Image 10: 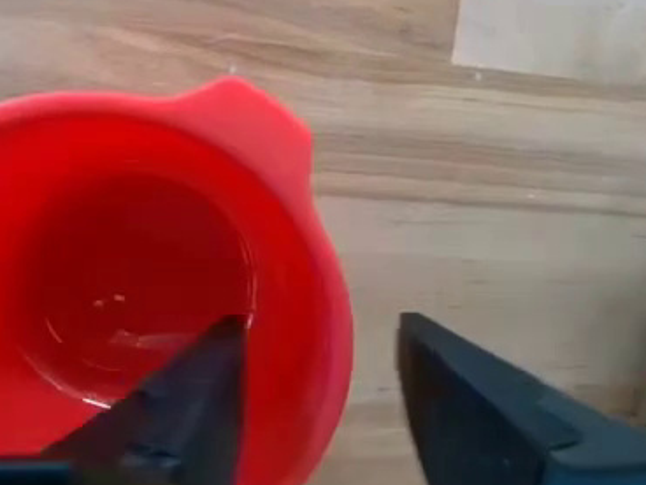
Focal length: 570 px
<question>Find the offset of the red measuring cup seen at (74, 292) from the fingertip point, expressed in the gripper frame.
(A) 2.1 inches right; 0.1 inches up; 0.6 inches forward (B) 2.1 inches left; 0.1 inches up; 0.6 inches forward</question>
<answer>B</answer>
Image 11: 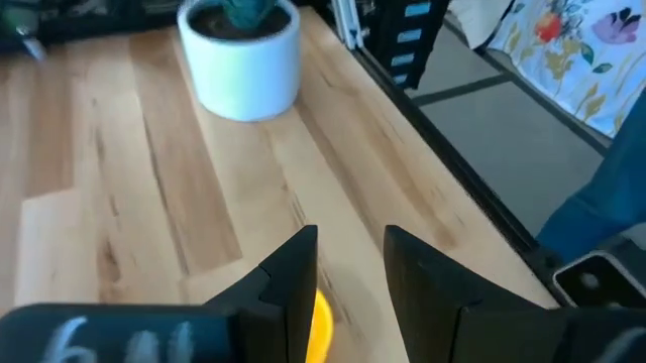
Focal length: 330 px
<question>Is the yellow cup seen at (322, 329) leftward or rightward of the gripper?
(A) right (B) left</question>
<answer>B</answer>
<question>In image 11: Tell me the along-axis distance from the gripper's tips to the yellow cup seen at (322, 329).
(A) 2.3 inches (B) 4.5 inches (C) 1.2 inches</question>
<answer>A</answer>
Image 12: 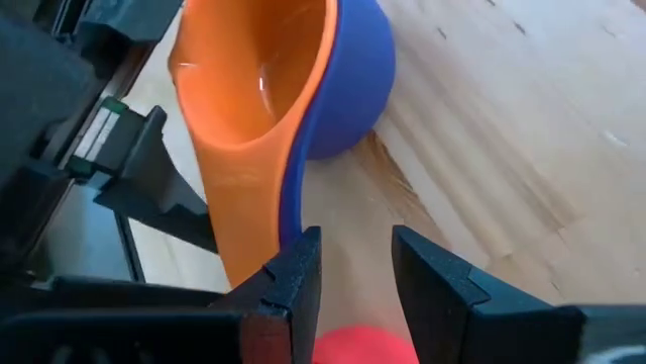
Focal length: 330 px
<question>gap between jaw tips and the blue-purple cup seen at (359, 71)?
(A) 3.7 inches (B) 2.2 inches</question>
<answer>B</answer>
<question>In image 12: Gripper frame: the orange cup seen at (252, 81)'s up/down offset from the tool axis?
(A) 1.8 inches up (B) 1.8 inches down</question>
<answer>A</answer>
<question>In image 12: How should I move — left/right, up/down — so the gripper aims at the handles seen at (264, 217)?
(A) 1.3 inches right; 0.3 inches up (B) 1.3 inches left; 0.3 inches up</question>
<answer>B</answer>
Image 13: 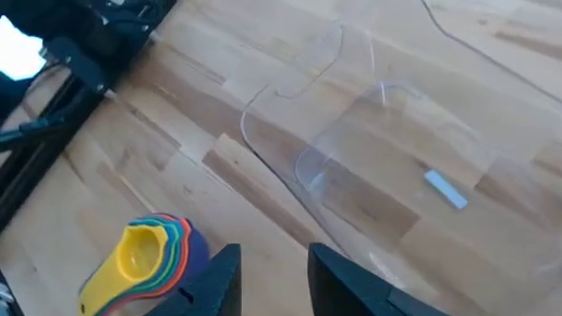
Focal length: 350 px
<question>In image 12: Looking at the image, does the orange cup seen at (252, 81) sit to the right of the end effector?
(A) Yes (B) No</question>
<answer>B</answer>
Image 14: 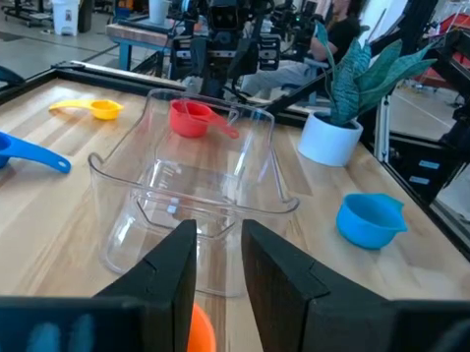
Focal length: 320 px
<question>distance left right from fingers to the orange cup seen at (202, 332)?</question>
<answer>0.2 inches left</answer>
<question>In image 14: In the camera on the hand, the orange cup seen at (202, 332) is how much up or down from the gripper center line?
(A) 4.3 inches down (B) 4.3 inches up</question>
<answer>A</answer>
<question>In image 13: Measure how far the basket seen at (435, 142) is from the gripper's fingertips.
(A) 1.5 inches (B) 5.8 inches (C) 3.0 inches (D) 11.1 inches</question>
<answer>D</answer>
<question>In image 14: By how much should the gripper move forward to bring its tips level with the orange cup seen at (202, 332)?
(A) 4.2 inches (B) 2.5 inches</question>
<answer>B</answer>
